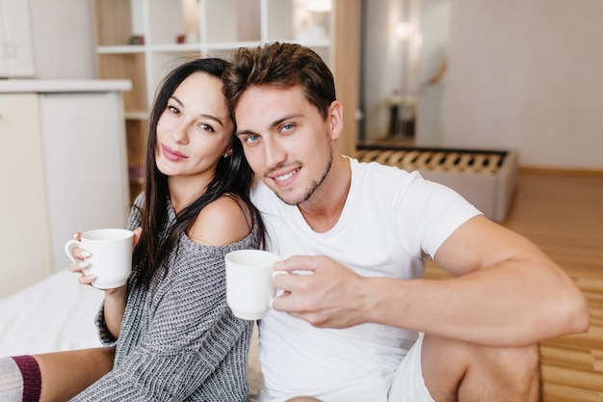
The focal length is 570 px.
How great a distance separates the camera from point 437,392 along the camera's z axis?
3.49 ft

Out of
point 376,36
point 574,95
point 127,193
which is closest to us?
point 127,193

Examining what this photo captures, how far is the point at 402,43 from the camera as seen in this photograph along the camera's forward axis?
8.26 meters

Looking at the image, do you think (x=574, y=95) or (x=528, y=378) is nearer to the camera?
(x=528, y=378)

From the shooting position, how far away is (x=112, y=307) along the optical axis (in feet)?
4.28

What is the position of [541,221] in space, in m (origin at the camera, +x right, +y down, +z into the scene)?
(1.65, 0.14, 3.88)

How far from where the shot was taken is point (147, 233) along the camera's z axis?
1248 mm

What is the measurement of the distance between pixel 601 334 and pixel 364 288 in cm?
180

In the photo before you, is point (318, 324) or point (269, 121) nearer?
point (318, 324)

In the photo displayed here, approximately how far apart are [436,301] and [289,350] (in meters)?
0.45

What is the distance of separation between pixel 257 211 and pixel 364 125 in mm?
7326

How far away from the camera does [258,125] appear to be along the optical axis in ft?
3.65

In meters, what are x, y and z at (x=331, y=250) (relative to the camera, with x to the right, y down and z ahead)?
(0.06, 0.10, 1.18)

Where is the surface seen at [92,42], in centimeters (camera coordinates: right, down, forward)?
(-127, -96, 346)

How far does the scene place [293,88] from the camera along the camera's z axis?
114 centimetres

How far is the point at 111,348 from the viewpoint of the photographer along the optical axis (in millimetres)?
1431

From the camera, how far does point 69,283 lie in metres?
2.00

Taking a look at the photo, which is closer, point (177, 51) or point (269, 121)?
point (269, 121)

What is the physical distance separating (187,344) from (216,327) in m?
0.08

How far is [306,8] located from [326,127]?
2.07m

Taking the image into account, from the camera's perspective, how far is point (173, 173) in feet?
3.96

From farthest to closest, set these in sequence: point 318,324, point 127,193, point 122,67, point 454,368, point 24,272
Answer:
point 122,67
point 127,193
point 24,272
point 454,368
point 318,324

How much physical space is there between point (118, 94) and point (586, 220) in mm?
3166
